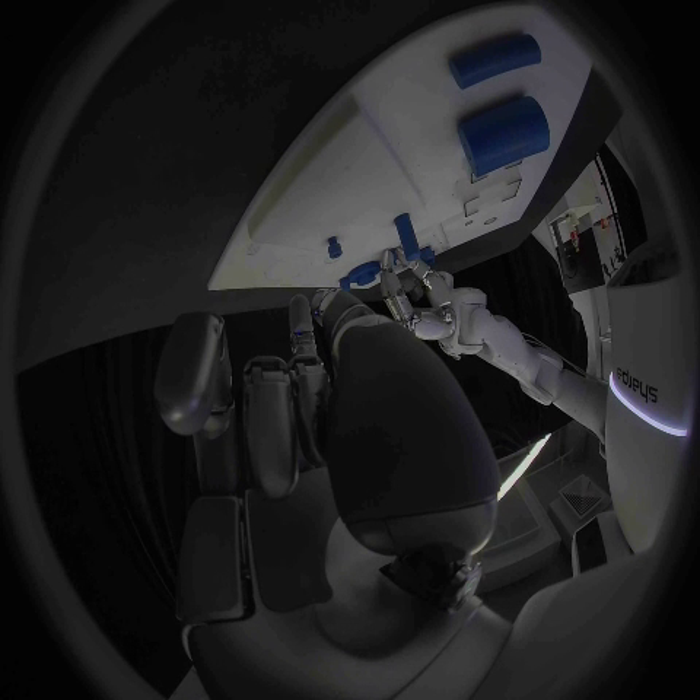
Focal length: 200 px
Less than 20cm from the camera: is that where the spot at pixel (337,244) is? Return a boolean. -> True
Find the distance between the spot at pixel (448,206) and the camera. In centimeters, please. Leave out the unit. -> 19.2
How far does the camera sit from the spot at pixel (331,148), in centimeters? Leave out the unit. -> 7.8
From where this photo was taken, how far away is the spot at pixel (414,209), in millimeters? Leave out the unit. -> 162
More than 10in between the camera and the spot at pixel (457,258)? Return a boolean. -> True
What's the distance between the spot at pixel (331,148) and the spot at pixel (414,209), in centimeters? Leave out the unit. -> 11.4
